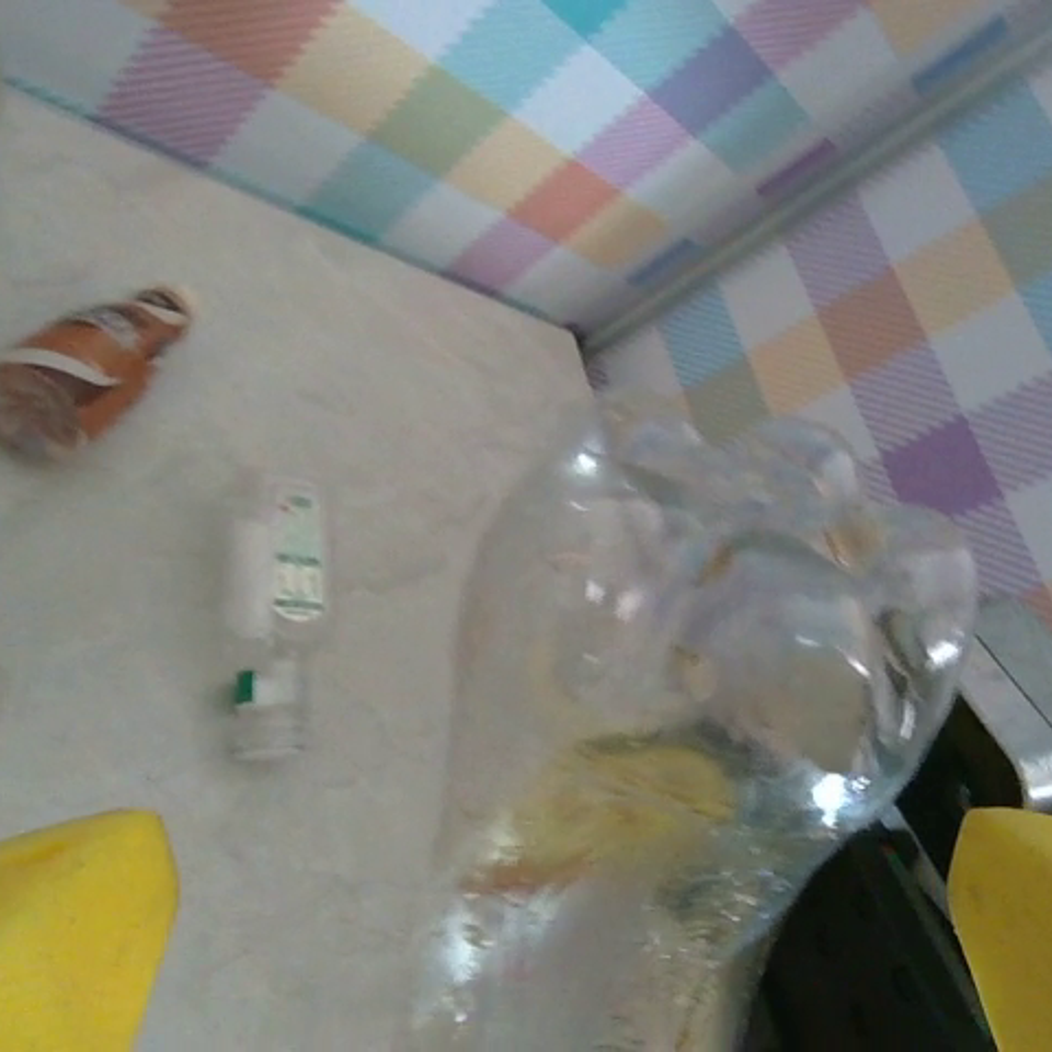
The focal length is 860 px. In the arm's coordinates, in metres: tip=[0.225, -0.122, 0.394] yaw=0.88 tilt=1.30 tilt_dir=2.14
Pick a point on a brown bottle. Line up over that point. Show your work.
Brown bottle: at (75, 373)
Going straight down, the gripper lands: left of the picture
Error right in the picture ≈ -0.028 m (measured parallel to the ground, though from here the point appears right of the landing spot)
Error up in the picture ≈ 0.308 m
Picture right, in the arm's axes = (cos(yaw), sin(yaw)) = (cos(0.88), sin(0.88)) = (0.637, 0.771)
Picture up, in the arm's axes = (-sin(yaw), cos(yaw)) = (-0.771, 0.637)
Move = error right * picture right + error up * picture up = -0.028 * (0.637, 0.771) + 0.308 * (-0.771, 0.637) = (-0.255, 0.175) m
Goal = tip + move = (0.225, -0.122) + (-0.255, 0.175) = (-0.030, 0.053) m
Distance to move = sqrt((-0.255)^2 + 0.175^2) = 0.309 m
Already lined up (within 0.02 m)? 0.309 >= 0.02, so no
